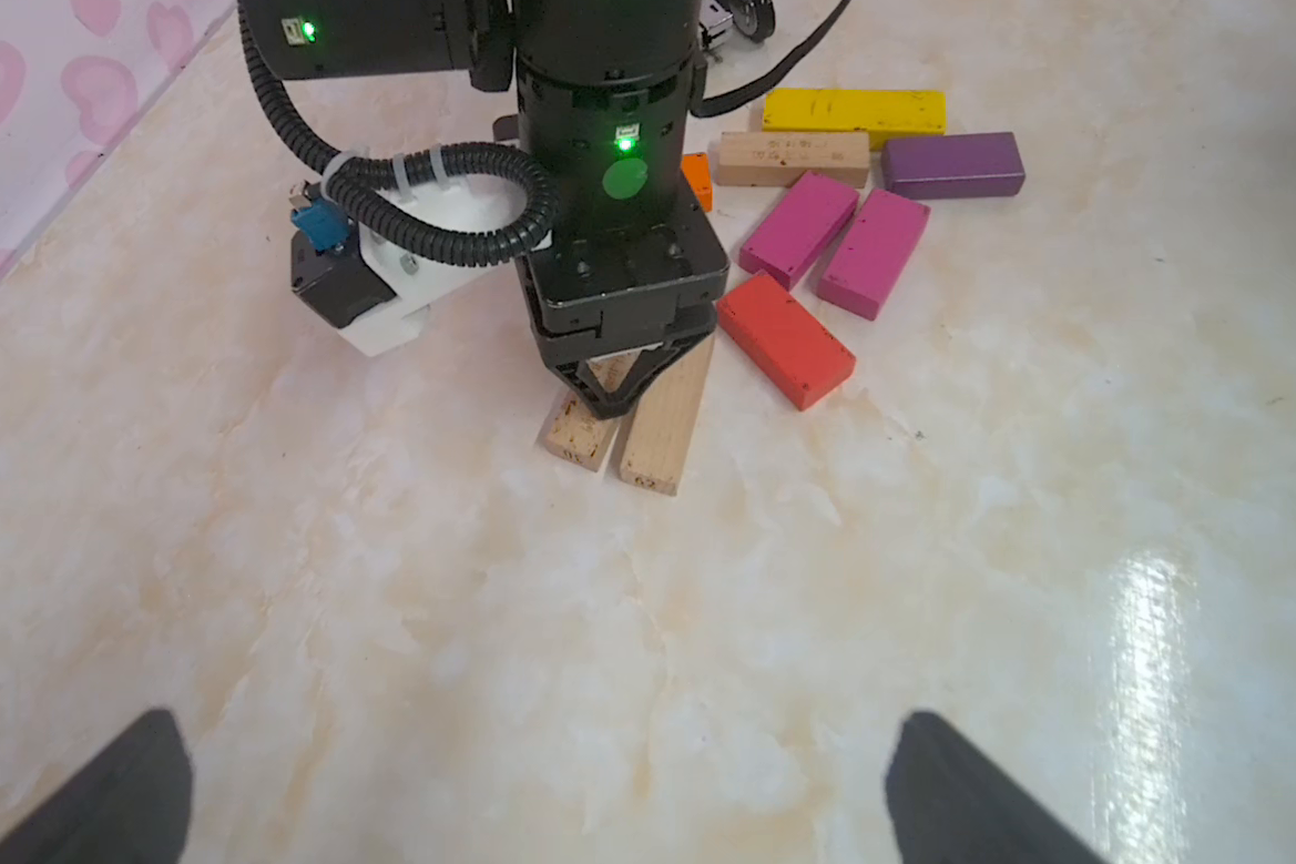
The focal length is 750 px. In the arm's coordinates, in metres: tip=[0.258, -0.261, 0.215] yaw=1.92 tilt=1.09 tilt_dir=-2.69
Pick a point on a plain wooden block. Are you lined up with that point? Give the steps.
Plain wooden block: pixel (755, 155)
Going straight down, the gripper lands at: (654, 834)
Error right in the image ≈ 0.081 m
Error up in the image ≈ 0.282 m
Image right, in the arm's axes = (cos(yaw), sin(yaw)) = (cos(1.92), sin(1.92)) = (-0.342, 0.940)
Image up, in the arm's axes = (-sin(yaw), cos(yaw)) = (-0.940, -0.342)
Move = error right * image right + error up * image up = 0.081 * (-0.342, 0.940) + 0.282 * (-0.940, -0.342) = (-0.293, -0.020) m
New position = tip + move = (0.258, -0.261) + (-0.293, -0.020) = (-0.035, -0.281) m
Distance to move = sqrt((-0.293)^2 + (-0.020)^2) = 0.294 m
Lined up (within 0.02 m)? 0.294 >= 0.02, so no
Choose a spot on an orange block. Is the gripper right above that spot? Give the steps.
Orange block: pixel (777, 332)
Going straight down, the gripper lands at: (654, 834)
Error right in the image ≈ 0.074 m
Error up in the image ≈ 0.179 m
Image right, in the arm's axes = (cos(yaw), sin(yaw)) = (cos(1.92), sin(1.92)) = (-0.342, 0.940)
Image up, in the arm's axes = (-sin(yaw), cos(yaw)) = (-0.940, -0.342)
Move = error right * image right + error up * image up = 0.074 * (-0.342, 0.940) + 0.179 * (-0.940, -0.342) = (-0.194, 0.008) m
New position = tip + move = (0.258, -0.261) + (-0.194, 0.008) = (0.064, -0.253) m
Distance to move = sqrt((-0.194)^2 + 0.008^2) = 0.194 m
Lined up (within 0.02 m)? 0.194 >= 0.02, so no
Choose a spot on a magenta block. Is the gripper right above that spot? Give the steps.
Magenta block: pixel (793, 239)
Going straight down, the gripper lands at: (654, 834)
Error right in the image ≈ 0.090 m
Error up in the image ≈ 0.226 m
Image right, in the arm's axes = (cos(yaw), sin(yaw)) = (cos(1.92), sin(1.92)) = (-0.342, 0.940)
Image up, in the arm's axes = (-sin(yaw), cos(yaw)) = (-0.940, -0.342)
Move = error right * image right + error up * image up = 0.090 * (-0.342, 0.940) + 0.226 * (-0.940, -0.342) = (-0.243, 0.007) m
New position = tip + move = (0.258, -0.261) + (-0.243, 0.007) = (0.015, -0.254) m
Distance to move = sqrt((-0.243)^2 + 0.007^2) = 0.243 m
Lined up (within 0.02 m)? 0.243 >= 0.02, so no
